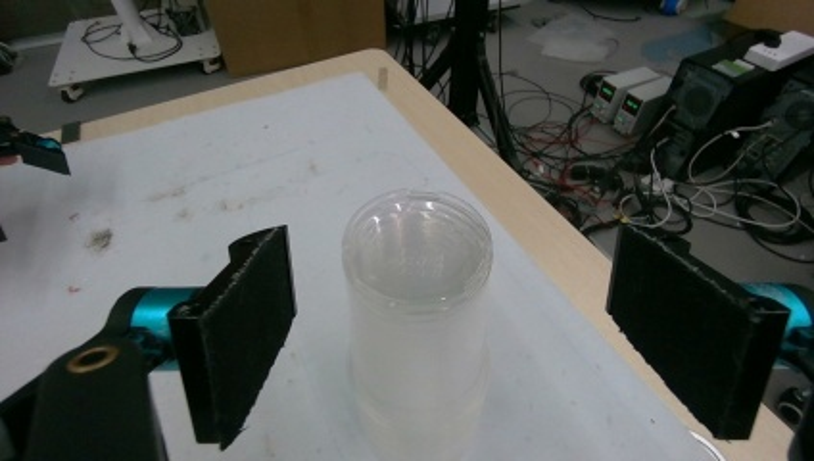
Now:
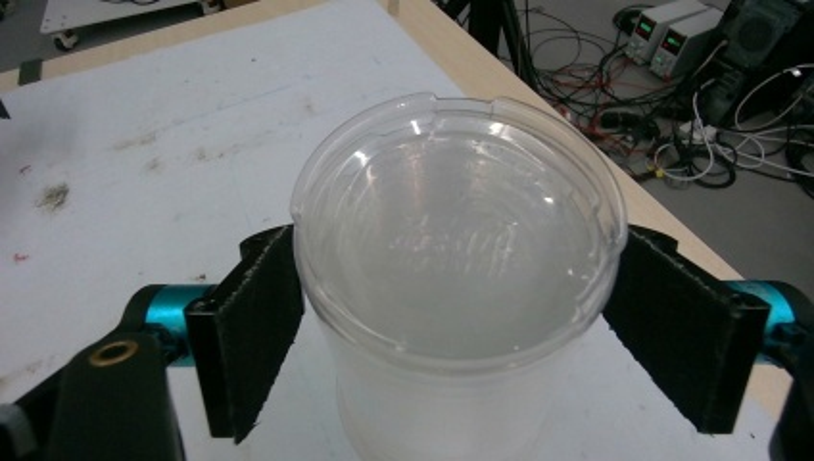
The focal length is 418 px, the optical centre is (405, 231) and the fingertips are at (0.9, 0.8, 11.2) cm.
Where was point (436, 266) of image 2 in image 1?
[408, 272]
